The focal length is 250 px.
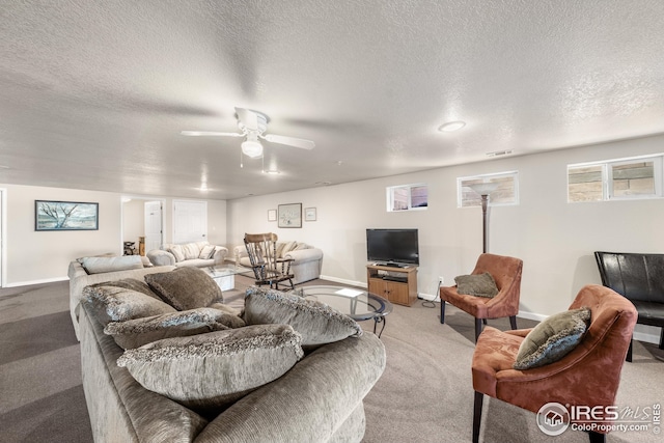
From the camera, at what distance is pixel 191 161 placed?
134 inches

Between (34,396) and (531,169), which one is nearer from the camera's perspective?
(34,396)

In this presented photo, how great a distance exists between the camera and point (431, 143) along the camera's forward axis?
2.79m

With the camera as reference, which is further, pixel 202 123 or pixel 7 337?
pixel 7 337

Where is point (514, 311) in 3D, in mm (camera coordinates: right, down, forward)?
(1897, 941, 2598)

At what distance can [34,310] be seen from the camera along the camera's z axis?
3738 mm

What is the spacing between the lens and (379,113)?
2.02 metres

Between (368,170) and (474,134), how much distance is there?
186 cm

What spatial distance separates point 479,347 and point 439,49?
186 centimetres

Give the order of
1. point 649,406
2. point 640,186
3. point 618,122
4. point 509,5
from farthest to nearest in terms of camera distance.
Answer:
point 640,186 > point 618,122 > point 649,406 > point 509,5

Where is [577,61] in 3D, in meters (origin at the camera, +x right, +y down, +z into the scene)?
(1.36, -0.88, 1.38)

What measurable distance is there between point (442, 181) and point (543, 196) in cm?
130

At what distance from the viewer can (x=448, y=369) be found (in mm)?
2203

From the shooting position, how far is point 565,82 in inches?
62.3

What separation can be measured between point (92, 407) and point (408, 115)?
9.11 feet

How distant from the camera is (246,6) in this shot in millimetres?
1021

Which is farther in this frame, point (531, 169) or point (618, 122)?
point (531, 169)

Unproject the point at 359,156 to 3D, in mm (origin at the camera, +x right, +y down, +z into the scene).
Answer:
(360, -855, 3262)

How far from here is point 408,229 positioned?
416 cm

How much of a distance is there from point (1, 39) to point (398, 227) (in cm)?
451

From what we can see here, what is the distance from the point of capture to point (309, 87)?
5.32 feet

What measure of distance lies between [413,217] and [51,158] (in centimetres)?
520

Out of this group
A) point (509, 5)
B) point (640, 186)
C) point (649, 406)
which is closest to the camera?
point (509, 5)
